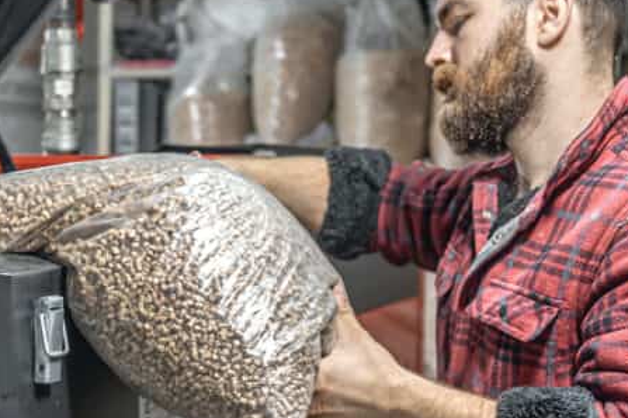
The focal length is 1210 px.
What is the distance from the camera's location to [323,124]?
3.46 metres

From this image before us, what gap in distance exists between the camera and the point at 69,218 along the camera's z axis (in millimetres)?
908

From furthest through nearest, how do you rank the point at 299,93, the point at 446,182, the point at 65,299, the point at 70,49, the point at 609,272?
the point at 299,93
the point at 70,49
the point at 446,182
the point at 609,272
the point at 65,299

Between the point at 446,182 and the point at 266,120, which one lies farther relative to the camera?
the point at 266,120

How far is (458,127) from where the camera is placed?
138 cm

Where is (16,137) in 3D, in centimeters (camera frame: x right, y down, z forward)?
(-104, -25, 423)

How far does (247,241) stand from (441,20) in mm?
573

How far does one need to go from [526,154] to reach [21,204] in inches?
26.0

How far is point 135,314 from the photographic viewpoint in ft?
2.90

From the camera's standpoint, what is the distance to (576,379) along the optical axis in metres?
1.10

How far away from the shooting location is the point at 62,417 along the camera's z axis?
0.87 m

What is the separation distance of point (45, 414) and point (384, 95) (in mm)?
2423

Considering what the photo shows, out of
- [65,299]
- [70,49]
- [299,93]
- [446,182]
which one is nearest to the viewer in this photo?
[65,299]

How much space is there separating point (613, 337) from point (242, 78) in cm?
248

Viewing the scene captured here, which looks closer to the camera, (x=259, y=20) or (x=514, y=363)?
(x=514, y=363)

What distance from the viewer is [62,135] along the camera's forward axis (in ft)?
6.71

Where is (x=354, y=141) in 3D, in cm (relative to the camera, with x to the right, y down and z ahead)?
(11, -18, 327)

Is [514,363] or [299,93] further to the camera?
[299,93]

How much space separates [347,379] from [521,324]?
0.97 ft

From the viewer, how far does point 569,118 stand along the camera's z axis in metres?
1.35

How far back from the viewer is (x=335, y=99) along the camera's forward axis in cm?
344

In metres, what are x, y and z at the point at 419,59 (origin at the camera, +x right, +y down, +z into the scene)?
(0.28, -0.39, 3.27)

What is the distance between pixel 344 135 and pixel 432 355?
1.02 metres
